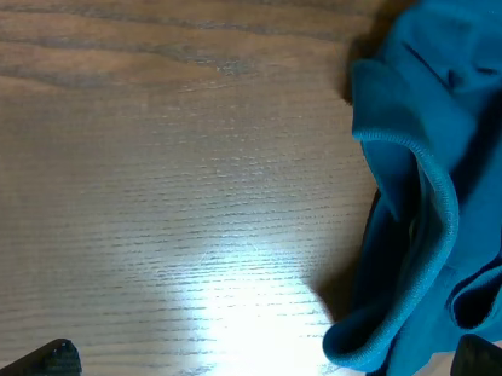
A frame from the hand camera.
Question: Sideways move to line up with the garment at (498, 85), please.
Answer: Right: 14.1 cm.

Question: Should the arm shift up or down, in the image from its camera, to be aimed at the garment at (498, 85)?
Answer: Up.

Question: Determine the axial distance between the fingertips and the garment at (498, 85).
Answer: 16.9 cm.

